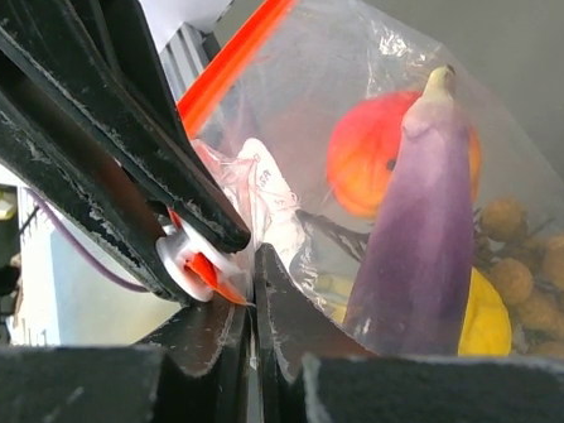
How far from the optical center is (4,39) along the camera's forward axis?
76 millimetres

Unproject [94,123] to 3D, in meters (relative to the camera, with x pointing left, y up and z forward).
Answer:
(0.033, 0.015, 0.084)

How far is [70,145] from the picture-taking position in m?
0.085

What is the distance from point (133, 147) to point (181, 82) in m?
0.629

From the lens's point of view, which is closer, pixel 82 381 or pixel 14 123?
pixel 82 381

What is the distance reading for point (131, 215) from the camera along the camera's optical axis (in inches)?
3.59

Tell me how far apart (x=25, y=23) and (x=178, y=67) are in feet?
2.143

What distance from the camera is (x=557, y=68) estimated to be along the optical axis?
34.4 cm

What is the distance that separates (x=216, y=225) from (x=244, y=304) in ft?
0.055

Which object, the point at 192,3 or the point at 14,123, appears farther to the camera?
the point at 192,3

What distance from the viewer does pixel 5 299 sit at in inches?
103.39

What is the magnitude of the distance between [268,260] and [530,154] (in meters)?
0.287

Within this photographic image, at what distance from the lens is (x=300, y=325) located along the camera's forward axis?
8.8 cm

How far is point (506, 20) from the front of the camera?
0.375 m

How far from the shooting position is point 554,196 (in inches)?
12.90

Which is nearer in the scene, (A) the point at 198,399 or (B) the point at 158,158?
(A) the point at 198,399

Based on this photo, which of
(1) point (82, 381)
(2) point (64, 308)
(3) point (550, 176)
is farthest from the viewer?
(2) point (64, 308)

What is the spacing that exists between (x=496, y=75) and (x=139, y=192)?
0.352 meters

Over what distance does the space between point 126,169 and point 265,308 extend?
0.037m

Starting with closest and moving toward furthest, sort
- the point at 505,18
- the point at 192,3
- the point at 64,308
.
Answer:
the point at 505,18 < the point at 192,3 < the point at 64,308

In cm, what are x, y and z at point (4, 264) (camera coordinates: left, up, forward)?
(157.9, -30.1, 276.1)

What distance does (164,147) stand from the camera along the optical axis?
89 mm

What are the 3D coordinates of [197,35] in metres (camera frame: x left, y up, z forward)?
(0.122, 0.253, 0.697)
